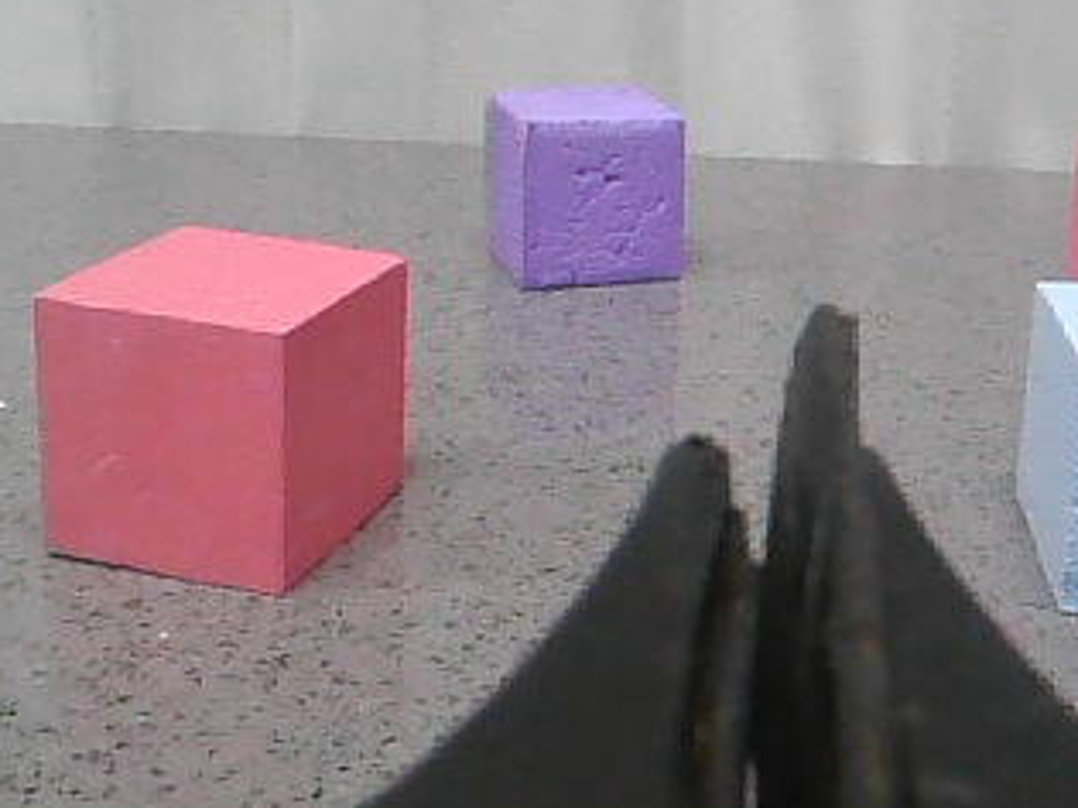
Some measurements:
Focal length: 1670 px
Quick check: width of the red cube (centimetres)? Round it. Just the number.
8
Camera-to-red cube range (centimetres)? Round it. Just the number.
36
